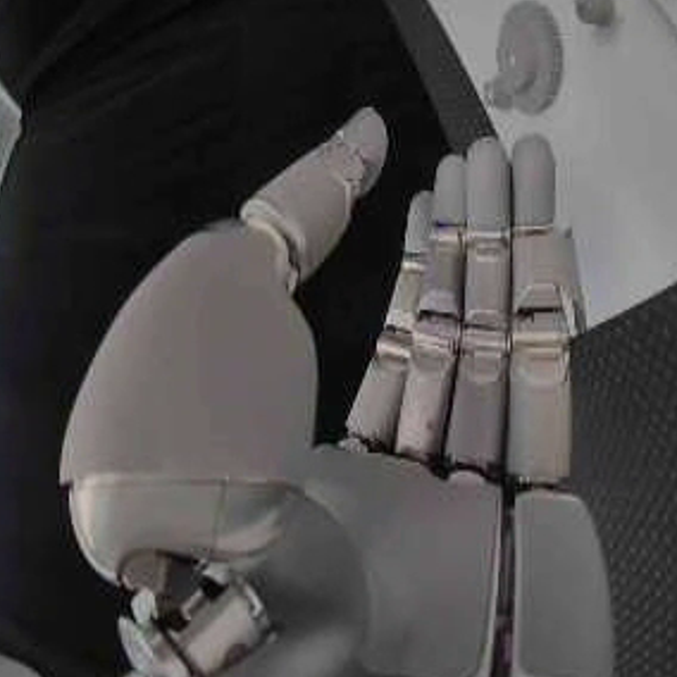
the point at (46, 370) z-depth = 83.5 centimetres
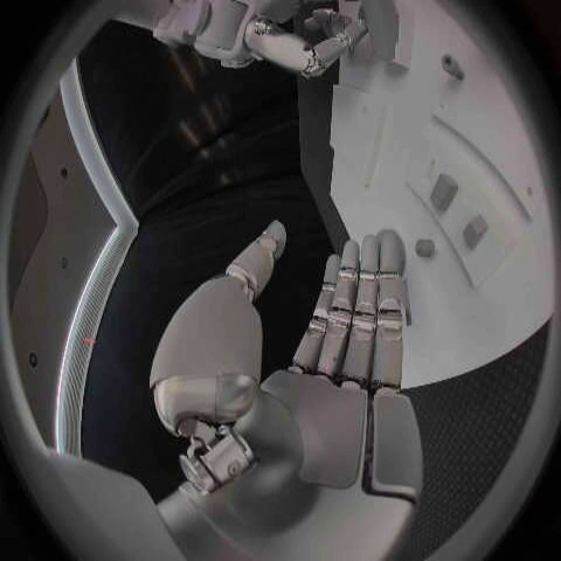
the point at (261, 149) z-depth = 114.9 centimetres
